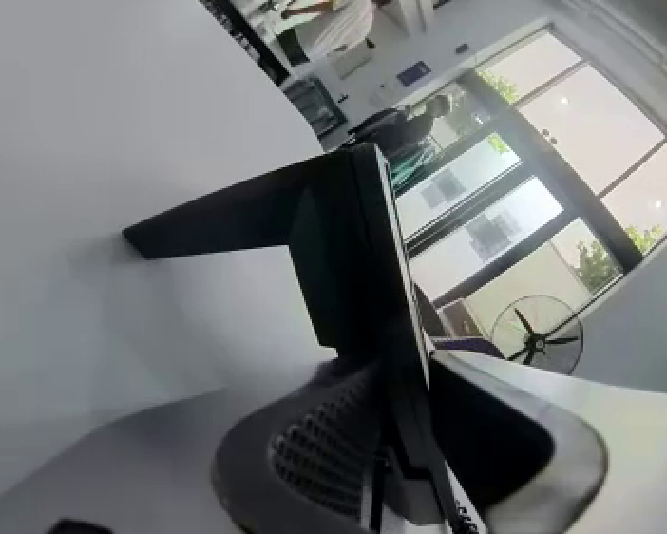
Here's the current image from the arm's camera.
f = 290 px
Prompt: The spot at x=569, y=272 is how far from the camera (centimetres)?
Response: 252.2 cm.

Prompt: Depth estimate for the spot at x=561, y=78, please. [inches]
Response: 100.9 in.

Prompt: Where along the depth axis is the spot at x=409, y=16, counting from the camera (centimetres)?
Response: 303.1 cm.

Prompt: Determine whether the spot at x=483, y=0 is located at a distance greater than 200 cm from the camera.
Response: Yes.

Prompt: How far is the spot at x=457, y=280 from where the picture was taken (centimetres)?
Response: 310.4 cm.

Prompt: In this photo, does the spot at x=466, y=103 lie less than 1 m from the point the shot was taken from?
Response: No.

